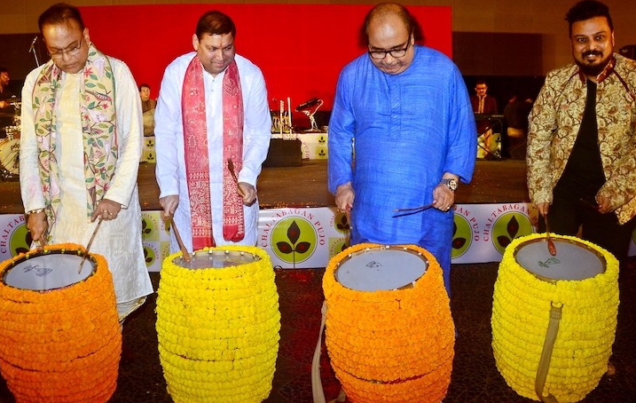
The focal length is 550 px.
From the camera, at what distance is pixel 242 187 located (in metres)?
2.28

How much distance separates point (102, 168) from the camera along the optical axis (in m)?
2.32

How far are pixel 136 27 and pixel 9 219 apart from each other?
23.6 feet

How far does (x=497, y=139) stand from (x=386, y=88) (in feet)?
23.5

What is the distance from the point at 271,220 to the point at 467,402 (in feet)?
6.56

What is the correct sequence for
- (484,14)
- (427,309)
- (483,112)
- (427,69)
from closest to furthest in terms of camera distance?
1. (427,309)
2. (427,69)
3. (483,112)
4. (484,14)

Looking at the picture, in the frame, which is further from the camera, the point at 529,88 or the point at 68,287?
the point at 529,88

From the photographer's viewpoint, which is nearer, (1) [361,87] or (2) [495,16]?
(1) [361,87]

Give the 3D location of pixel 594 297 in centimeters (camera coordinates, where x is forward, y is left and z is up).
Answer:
(171, -86, -30)

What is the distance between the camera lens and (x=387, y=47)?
6.46 feet

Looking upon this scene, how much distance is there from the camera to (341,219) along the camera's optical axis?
3777mm

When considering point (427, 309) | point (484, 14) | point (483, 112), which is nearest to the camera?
point (427, 309)

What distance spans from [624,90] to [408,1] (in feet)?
30.6

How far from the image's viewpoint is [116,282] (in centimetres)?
247

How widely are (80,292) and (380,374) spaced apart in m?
0.98

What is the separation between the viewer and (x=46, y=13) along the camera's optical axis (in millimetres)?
2123

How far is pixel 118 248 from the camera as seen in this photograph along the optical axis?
2443 millimetres

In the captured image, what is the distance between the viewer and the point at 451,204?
83.9 inches

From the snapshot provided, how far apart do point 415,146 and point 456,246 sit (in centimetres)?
185

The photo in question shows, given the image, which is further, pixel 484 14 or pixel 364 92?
pixel 484 14

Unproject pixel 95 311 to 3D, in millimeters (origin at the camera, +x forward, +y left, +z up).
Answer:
(1804, 732, -360)

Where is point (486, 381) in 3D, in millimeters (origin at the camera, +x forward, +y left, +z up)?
(2173, -669, -713)
